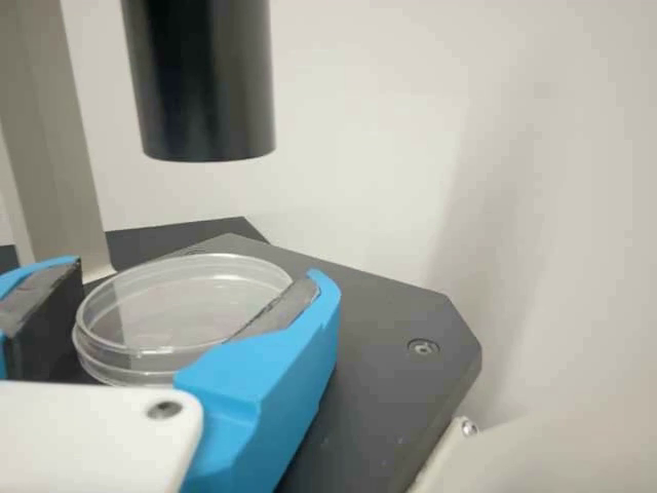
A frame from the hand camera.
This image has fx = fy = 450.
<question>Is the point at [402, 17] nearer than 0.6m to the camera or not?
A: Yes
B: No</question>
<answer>A</answer>
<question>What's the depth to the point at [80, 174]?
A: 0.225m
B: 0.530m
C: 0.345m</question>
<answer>A</answer>
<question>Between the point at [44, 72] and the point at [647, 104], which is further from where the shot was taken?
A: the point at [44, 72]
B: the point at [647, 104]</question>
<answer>B</answer>
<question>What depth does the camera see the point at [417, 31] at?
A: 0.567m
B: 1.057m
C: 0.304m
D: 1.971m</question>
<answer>C</answer>
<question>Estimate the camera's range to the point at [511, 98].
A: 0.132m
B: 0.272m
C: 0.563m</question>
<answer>B</answer>
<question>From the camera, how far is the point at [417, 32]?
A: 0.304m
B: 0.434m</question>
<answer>A</answer>
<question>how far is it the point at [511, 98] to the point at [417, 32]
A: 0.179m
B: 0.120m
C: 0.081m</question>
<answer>C</answer>
